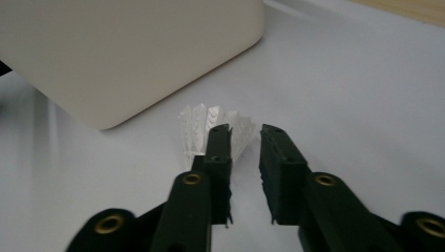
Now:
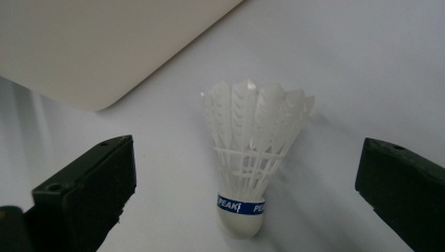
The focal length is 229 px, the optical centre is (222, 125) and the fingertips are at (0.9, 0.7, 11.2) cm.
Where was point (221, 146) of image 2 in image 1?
[186, 150]
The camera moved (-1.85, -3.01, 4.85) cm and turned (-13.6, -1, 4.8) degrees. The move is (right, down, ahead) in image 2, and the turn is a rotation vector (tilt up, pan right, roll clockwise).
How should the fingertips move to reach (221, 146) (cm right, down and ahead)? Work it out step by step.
Match in image 1: (186, 150)
Lens distortion: small
Corrected for the turn = (186, 150) rotated by (13.6, 1, -4.8) degrees = (190, 98)
Disparity in y = 98 - 146 = -48 px
Pixels from centre = 98 - 125 = -27 px
Depth = (focal length * move down - pixels from centre * move ahead) / disparity = (229 * (-3.01) - (-27) * 4.85) / (-48) = (-689.29 - (-130.95)) / (-48) = -558.34 / (-48) = 11.6 cm
Right of the camera = (x - centre x) * depth / focal length = (221 - 222) * 11.6 / 229 = -0.1 cm
Down from the camera = (y - centre y) * depth / focal length = (146 - 125) * 11.6 / 229 = 1.1 cm
Offset = (right, down, depth) - fingertips = (-0.1, 1.1, 11.6) - (0.9, 0.7, 11.2) = (-1.0, 0.4, 0.4) cm
Between the fingers? yes
